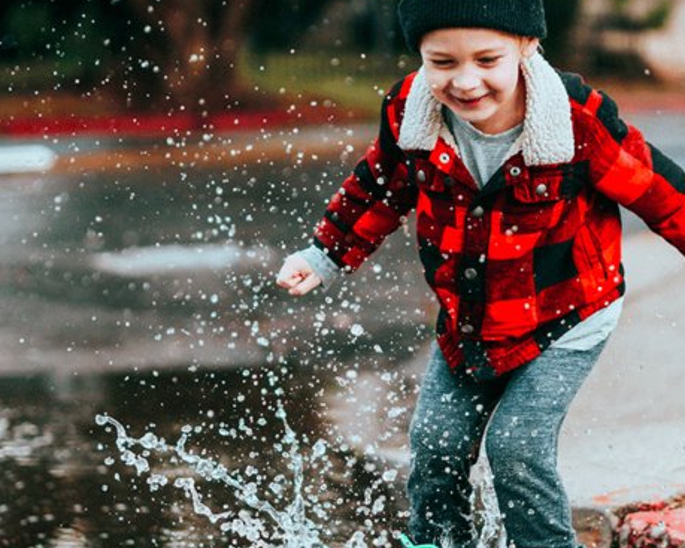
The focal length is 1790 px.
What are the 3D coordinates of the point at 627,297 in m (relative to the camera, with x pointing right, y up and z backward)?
(1.28, -0.11, -7.96)

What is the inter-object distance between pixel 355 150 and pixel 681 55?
16.0 m

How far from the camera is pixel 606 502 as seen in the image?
16.0 ft

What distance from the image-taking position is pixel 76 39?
24.9m

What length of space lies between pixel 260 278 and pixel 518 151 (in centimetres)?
585

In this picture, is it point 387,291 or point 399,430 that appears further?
point 387,291

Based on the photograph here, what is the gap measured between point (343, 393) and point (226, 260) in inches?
140

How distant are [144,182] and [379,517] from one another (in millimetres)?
9776

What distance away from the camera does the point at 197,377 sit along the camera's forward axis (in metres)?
6.98

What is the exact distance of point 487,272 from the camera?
3.75 metres

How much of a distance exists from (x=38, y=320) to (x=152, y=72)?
44.8 feet

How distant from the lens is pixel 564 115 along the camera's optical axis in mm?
3667

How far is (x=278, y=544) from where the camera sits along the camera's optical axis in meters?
4.86

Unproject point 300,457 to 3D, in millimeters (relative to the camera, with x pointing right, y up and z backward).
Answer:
(-133, -583, -5681)

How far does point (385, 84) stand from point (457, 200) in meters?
21.9

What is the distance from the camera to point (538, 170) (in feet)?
12.1

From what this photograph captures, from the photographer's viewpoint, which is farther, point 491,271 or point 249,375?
point 249,375

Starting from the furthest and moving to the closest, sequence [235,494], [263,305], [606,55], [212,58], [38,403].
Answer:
[606,55]
[212,58]
[263,305]
[38,403]
[235,494]

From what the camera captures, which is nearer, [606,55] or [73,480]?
[73,480]

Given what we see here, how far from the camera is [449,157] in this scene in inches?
147

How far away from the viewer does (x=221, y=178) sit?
49.4ft

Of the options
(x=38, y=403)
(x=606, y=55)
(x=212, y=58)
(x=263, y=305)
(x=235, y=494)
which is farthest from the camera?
(x=606, y=55)

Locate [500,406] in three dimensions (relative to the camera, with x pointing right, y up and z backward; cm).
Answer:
(34, -29, -385)
